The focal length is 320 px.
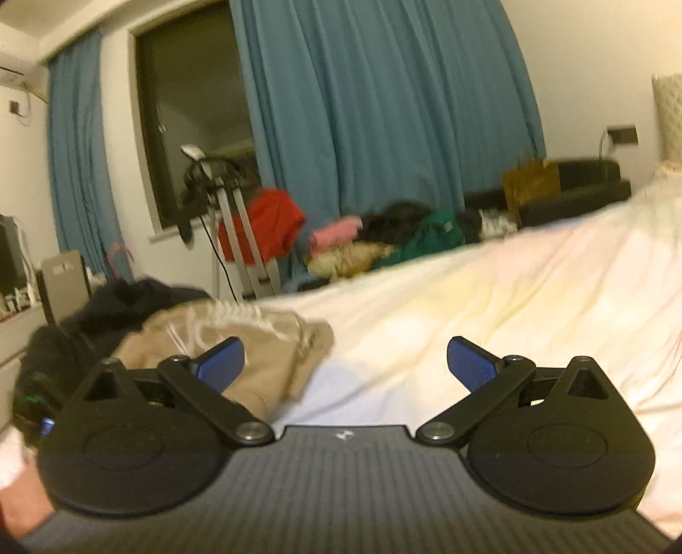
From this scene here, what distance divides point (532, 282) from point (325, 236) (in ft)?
3.37

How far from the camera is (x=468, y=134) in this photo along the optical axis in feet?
5.00

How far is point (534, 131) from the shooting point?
1.54 metres

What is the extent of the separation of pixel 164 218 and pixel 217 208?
88.0 cm

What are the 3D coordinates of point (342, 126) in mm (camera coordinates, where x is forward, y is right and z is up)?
(1426, -30, 685)

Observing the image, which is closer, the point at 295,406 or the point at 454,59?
the point at 295,406

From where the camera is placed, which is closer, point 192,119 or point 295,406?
point 295,406

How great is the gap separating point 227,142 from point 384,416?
179.6 centimetres

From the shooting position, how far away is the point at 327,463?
0.160 ft

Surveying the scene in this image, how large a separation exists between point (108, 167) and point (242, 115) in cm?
93.5

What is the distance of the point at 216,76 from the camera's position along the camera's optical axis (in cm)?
154.6

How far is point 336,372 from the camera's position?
1.067 ft

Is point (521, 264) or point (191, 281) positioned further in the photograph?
point (191, 281)

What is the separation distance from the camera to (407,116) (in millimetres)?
1464

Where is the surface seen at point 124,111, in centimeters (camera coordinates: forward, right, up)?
(142.4, -140.1, 98.0)

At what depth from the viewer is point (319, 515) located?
38mm

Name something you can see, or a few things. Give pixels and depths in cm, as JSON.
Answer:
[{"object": "white bedsheet", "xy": [490, 276], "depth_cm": 46.5}]

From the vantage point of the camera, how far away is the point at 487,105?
1.50 meters
